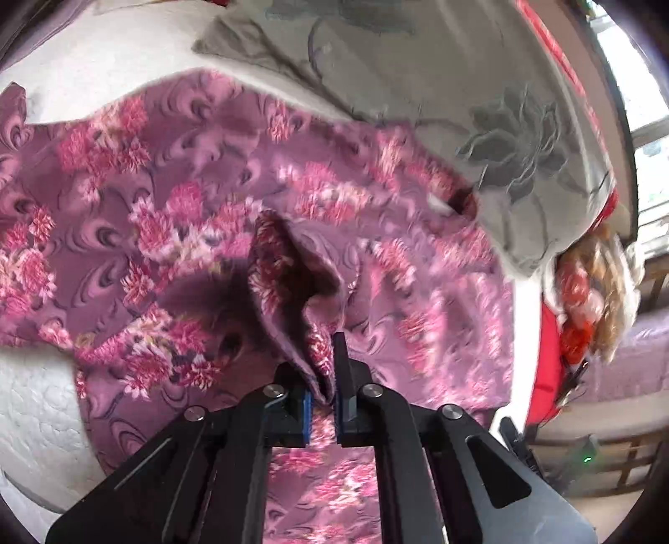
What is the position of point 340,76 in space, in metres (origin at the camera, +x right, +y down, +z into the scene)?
(0.013, -0.182, 0.186)

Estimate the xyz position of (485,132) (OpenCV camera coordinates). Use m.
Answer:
(0.178, -0.159, 0.215)

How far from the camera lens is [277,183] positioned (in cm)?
16.1

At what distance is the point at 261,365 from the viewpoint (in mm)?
121

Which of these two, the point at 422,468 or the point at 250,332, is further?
the point at 250,332

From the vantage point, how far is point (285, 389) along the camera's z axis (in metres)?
0.079

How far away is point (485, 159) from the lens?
0.242m

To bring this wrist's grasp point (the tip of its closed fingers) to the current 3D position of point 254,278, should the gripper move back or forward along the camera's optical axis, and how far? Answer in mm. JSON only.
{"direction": "back", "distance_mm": 35}

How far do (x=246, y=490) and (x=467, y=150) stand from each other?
326mm

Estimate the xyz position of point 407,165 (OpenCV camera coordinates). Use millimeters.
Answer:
(80, -108, 229)

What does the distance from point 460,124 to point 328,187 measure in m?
0.175

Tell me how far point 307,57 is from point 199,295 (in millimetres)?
219

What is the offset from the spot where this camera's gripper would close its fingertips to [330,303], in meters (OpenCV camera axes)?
(0.002, -0.024, -0.030)

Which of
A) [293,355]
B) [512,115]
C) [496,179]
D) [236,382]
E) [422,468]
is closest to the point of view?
[422,468]

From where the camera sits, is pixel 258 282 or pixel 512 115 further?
pixel 512 115

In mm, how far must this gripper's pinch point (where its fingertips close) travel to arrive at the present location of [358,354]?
23

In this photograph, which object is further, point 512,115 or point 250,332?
point 512,115

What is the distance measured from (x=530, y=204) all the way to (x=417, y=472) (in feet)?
1.301

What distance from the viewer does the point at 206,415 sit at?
6.5cm

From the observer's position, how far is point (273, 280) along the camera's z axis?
9.8 centimetres

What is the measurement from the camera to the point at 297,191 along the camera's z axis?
168 millimetres

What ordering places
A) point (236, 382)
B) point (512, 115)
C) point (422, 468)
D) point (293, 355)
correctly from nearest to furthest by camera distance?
point (422, 468), point (293, 355), point (236, 382), point (512, 115)

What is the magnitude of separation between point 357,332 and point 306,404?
0.075 meters

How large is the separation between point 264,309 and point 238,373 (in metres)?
0.047

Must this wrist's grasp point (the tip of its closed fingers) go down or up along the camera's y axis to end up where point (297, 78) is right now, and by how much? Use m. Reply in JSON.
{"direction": "up", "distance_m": 0.217}

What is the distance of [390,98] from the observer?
201mm

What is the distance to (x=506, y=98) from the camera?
17.7cm
